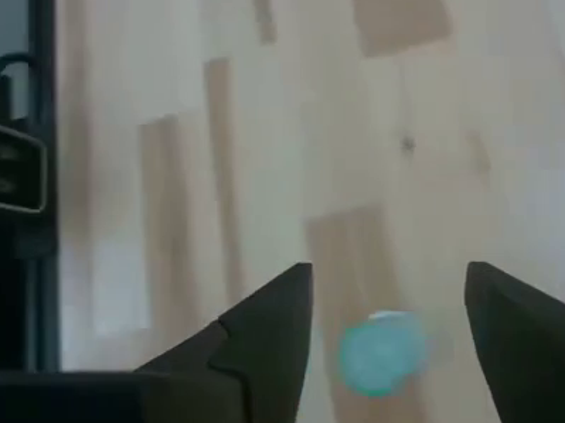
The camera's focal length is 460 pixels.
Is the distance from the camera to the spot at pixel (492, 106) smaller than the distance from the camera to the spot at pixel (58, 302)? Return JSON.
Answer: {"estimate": true}
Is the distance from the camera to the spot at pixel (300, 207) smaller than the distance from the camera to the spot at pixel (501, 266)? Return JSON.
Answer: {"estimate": false}
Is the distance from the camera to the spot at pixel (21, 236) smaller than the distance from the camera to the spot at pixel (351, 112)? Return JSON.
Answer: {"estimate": false}
